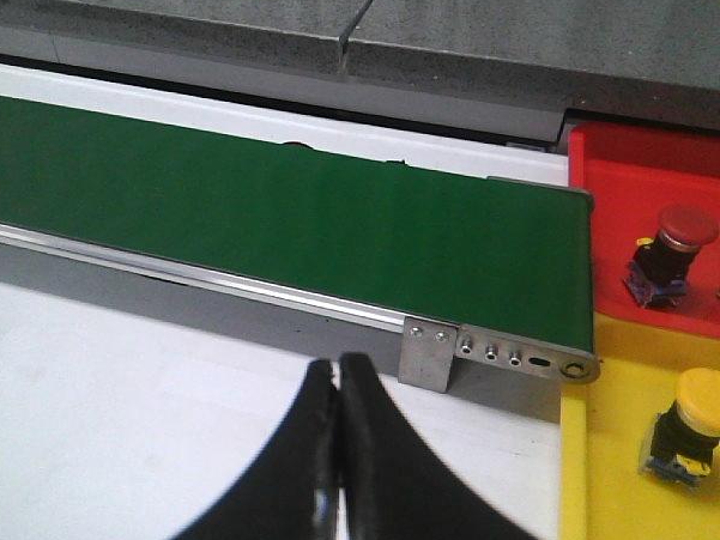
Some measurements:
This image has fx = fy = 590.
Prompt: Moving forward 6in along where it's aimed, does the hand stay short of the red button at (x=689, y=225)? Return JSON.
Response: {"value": true}

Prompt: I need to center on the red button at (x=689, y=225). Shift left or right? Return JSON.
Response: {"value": "right"}

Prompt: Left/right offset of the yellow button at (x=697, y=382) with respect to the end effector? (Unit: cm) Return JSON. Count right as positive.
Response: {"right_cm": 18.8}

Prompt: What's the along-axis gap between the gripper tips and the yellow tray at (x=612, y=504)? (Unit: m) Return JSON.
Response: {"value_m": 0.171}

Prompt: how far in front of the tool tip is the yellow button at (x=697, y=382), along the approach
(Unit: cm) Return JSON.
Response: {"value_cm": 17.2}

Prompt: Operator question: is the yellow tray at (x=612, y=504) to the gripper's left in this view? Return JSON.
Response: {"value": false}

